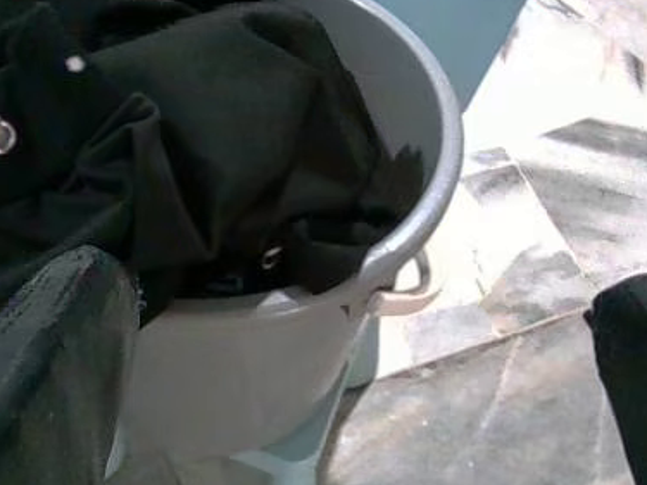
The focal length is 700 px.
1. How far does the spot at pixel [6, 166] sit from the grey bucket at [430, 195]?
approx. 23.6 cm
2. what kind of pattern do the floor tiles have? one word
Marbled
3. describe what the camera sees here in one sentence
Dark fabric with metal eyelets or snaps is bunched up in a light grey bucket standing near a tiled floor, with dark gripper-like parts at the left and right edges.
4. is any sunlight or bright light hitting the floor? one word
Yes
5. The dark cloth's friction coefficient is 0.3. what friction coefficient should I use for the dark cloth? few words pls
0.3
6. Tell me the distance between the spot at pixel [599, 202] and the spot at pixel [596, 137].
approx. 16.2 cm
7. Which is the closer of the two, the grey bucket at [430, 195] or the spot at pixel [6, 166]?
the spot at pixel [6, 166]
